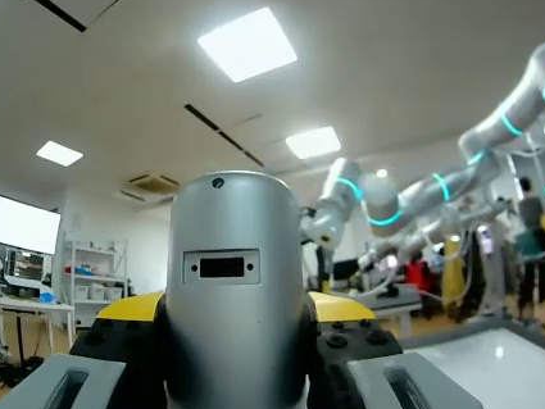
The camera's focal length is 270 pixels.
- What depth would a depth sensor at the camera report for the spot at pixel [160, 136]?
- 2.91 metres
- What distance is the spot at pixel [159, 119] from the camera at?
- 2.62 metres
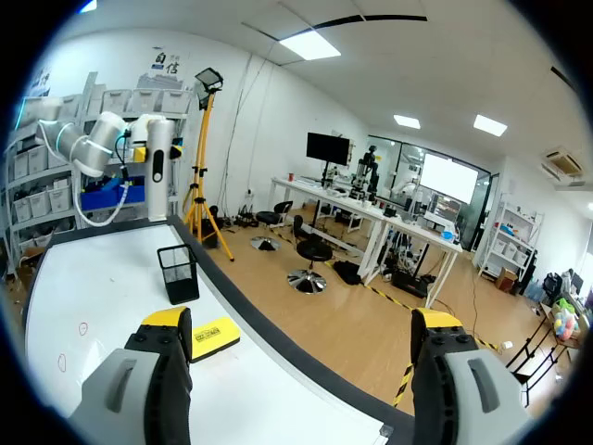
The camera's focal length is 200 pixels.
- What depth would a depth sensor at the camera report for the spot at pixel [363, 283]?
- 1.94 metres
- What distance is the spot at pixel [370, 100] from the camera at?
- 3.22 metres
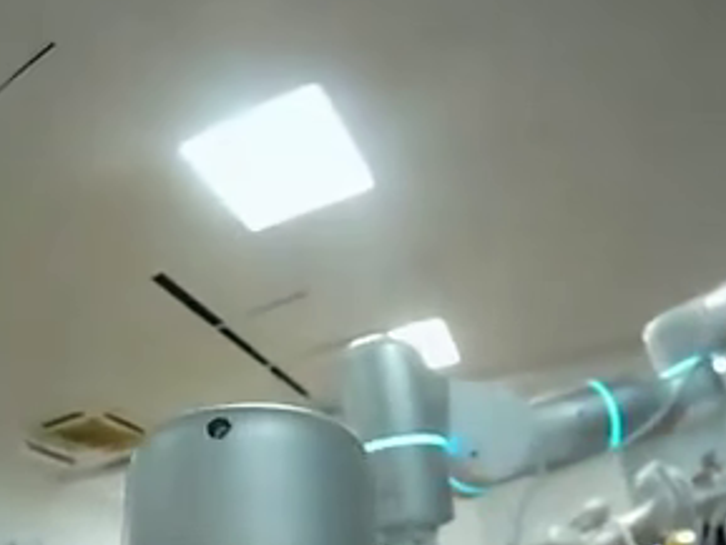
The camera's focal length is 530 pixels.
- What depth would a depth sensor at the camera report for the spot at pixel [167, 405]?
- 3.73 metres
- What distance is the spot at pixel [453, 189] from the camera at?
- 2.46 metres
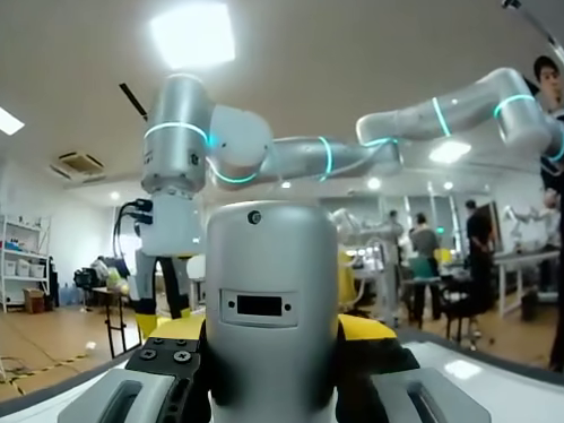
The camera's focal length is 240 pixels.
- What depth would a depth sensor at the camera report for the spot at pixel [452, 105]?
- 0.40 metres
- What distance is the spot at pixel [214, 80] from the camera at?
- 2.01 metres
